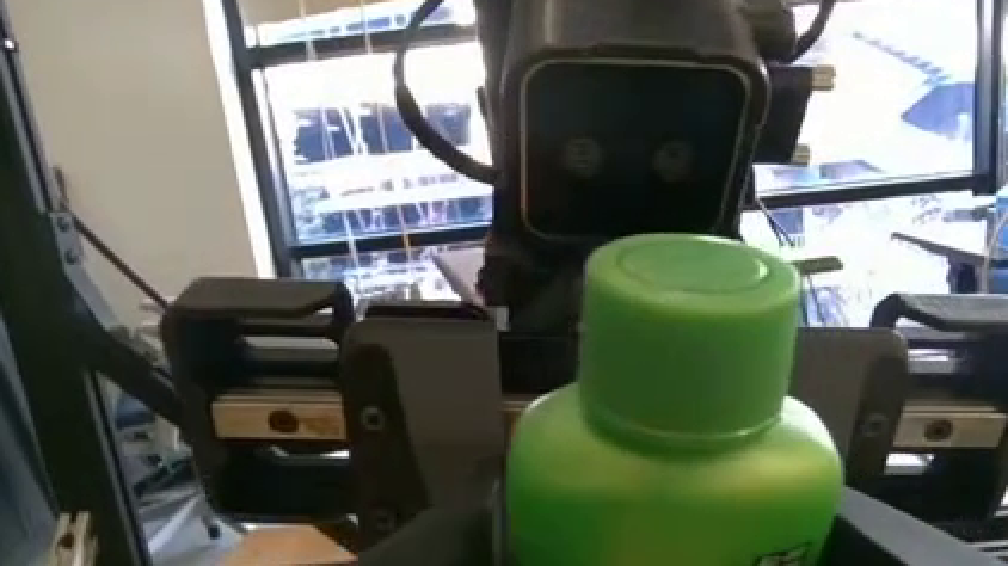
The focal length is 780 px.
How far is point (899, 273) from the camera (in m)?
3.20
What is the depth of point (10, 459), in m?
2.21
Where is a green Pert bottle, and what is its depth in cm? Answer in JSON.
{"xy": [672, 474], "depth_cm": 7.7}
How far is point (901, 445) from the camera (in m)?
0.17
